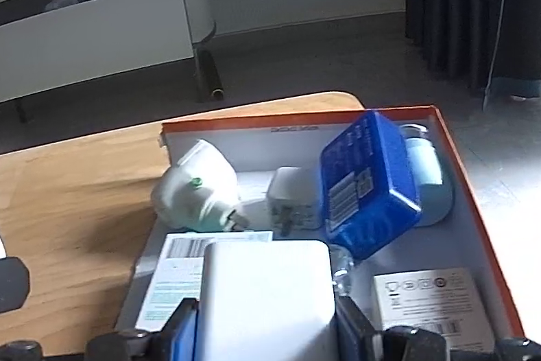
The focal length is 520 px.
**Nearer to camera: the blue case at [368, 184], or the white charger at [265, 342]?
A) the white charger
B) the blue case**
A) the white charger

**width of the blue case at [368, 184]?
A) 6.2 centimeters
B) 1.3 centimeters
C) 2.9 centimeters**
A) 6.2 centimeters

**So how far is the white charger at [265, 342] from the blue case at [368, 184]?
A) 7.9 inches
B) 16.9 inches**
A) 7.9 inches

